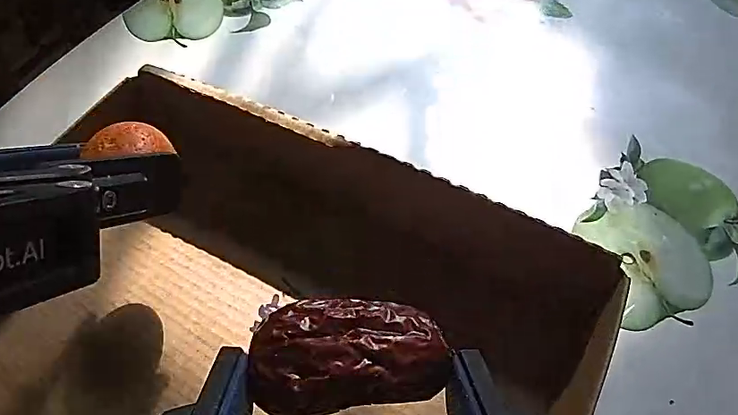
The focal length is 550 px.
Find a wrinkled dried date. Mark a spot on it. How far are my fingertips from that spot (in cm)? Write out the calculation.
Where the fingertips would meet: at (349, 370), depth ≈ 12.9 cm
Wrinkled dried date: at (349, 357), depth ≈ 11.1 cm
Ahead = object depth - fingertip depth = 11.1 - 12.9 = -1.8 cm
Right of the fingertips ≈ 0.0 cm
Down from the fingertips ≈ -0.8 cm
Straight-line distance = √(ahead² + right² + down²) = √((-1.8)² + 0.0² + (-0.8)²) = 2.0 cm
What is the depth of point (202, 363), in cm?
17.3
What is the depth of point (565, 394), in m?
0.149
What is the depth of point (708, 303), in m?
0.169
